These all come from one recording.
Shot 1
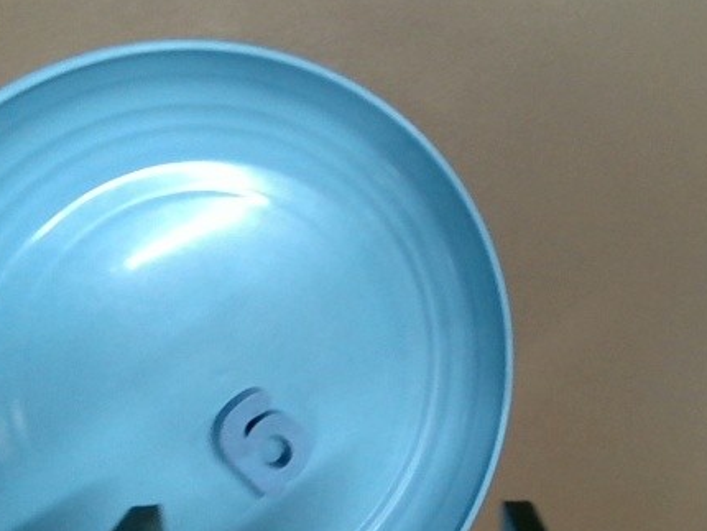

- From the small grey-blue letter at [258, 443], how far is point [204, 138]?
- 96 mm.
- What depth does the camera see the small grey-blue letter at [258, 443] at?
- 201 mm.
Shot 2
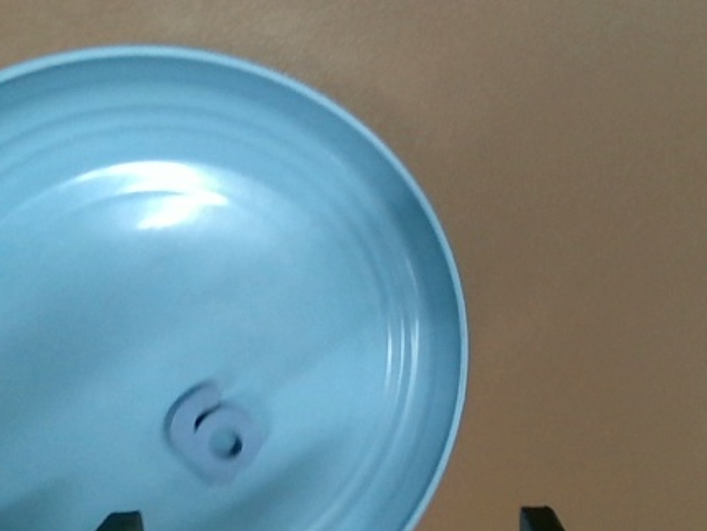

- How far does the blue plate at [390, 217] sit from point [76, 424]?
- 121 mm.
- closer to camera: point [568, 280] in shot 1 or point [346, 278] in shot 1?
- Point [346, 278] in shot 1.
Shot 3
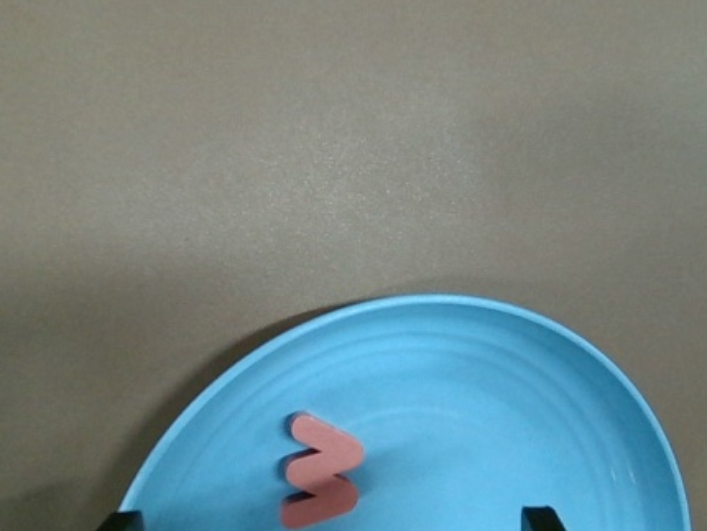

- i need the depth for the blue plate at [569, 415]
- 221 mm.
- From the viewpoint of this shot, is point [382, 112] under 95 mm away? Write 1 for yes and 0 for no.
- 0
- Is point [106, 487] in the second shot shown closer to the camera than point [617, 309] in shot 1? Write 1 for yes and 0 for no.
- 1
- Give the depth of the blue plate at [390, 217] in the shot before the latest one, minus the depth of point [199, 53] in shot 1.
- 41 mm.
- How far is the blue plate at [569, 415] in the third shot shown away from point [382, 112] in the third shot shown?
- 124 mm.
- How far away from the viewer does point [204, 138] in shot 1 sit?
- 197 mm.
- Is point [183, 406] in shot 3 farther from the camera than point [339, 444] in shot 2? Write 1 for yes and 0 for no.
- 0
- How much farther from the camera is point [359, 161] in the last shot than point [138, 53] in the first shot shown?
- 41 mm.
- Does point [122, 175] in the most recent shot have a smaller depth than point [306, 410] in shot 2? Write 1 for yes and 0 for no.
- 1
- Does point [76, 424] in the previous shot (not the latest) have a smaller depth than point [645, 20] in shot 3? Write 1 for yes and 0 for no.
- 1
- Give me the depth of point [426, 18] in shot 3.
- 220 mm.
